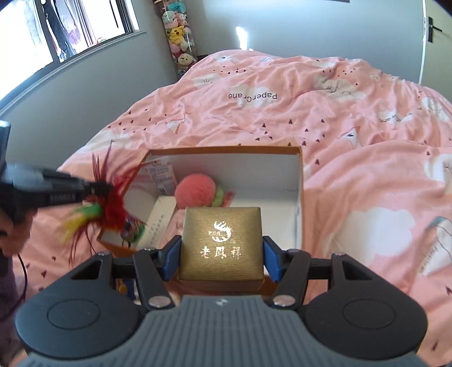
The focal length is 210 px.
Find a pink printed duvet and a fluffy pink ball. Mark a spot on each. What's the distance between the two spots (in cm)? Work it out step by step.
Pink printed duvet: at (374, 134), depth ≈ 45.5 cm
Fluffy pink ball: at (195, 191), depth ≈ 39.0 cm
Offset across the image ≈ 48.9 cm
Depth offset = 45.5 − 39.0 = 6.5 cm
Total distance = √(offset across the image² + depth offset²) = √(48.9² + 6.5²) = 49.3 cm
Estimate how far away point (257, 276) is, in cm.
11.7
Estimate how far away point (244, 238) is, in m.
0.133
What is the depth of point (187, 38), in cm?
179.1
